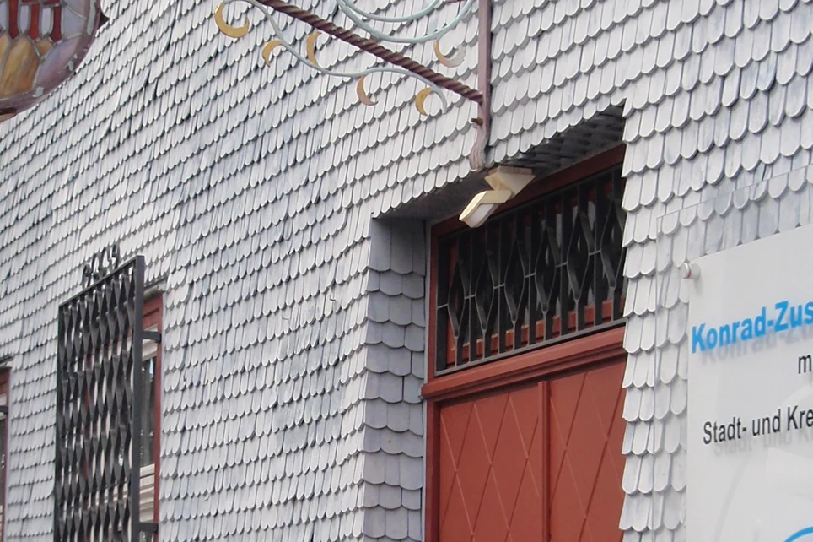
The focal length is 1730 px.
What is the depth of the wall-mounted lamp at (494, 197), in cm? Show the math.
Endpoints: (463, 222), (526, 168)
Actual size ≈ 31.4 cm
Size in pixels = √((526 - 463)² + (222 - 168)²) = 83 px
Distance = focal length · actual size / size in pixels = 1730 · 31.4 / 83 = 654.5 cm
